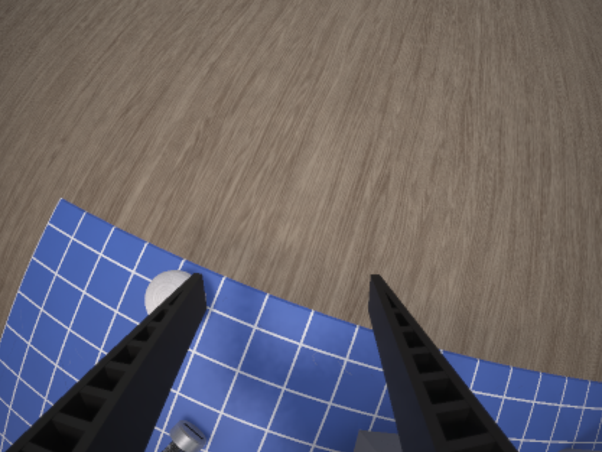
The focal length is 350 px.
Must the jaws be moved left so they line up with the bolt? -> yes
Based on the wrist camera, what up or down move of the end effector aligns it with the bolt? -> 11.5 cm down in the tool frame.
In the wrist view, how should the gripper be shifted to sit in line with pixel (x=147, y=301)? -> Shift it 8.7 cm to the left and 3.6 cm down.
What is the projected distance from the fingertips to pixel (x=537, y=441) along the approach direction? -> 1.3 cm along the approach axis.
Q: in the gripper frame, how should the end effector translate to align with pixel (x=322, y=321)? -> 1.8 cm to the right and 6.4 cm down should do it.
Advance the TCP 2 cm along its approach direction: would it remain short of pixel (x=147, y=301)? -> yes
